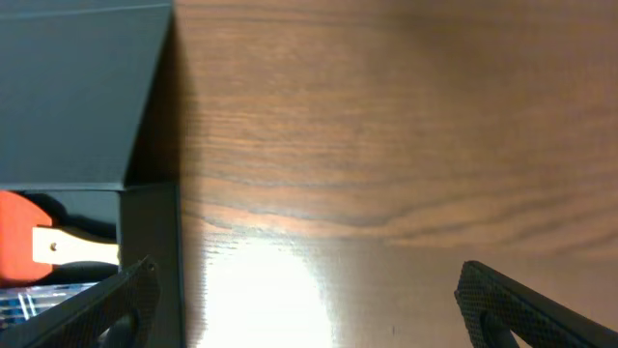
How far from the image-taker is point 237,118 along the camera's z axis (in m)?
0.291

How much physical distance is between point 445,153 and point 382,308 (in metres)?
0.151

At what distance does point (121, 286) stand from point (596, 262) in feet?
1.144

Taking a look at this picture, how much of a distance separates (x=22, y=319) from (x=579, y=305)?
1.691 feet

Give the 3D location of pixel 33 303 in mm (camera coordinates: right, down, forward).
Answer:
(-267, 127, 304)

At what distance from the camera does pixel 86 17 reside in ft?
0.981

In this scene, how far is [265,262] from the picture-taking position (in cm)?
29.5

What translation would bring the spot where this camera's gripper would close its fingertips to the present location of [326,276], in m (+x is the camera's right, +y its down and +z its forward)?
(0.019, 0.061, 0.194)

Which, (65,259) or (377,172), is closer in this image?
(377,172)

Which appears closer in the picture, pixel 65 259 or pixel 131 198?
pixel 131 198

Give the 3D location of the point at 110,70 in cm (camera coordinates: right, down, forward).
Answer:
(-16.6, -8.7, 26.4)

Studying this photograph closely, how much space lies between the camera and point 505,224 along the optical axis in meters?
0.269

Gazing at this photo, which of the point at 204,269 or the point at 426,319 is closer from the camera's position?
the point at 426,319

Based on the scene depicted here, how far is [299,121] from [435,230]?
15.5cm

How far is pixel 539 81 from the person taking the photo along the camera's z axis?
0.856 ft

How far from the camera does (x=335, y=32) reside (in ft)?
0.911

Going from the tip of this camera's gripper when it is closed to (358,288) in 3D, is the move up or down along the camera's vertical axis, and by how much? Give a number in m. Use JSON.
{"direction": "down", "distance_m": 0.071}

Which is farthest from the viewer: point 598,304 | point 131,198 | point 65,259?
point 65,259

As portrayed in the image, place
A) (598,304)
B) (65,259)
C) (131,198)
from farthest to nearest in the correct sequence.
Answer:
(65,259) → (598,304) → (131,198)

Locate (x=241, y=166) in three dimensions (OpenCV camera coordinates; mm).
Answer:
(-60, -6, 293)

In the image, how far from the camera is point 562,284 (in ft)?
0.875

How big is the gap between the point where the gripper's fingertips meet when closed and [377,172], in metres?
0.198

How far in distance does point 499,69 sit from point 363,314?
24.6 cm

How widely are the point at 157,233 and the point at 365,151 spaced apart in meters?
0.195

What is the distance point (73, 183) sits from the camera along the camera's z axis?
22.5cm

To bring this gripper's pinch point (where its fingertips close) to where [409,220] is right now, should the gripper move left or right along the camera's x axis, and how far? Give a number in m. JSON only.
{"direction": "right", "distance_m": 0.092}

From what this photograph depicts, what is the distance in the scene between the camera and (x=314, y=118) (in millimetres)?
283
